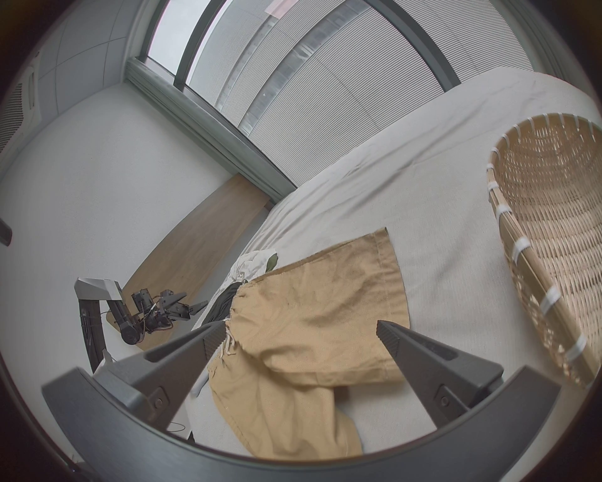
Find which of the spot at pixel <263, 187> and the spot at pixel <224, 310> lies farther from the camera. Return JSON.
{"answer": "spot at pixel <263, 187>"}

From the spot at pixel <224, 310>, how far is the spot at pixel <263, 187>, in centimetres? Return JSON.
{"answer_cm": 115.8}

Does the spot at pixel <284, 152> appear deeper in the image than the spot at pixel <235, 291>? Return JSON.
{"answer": true}

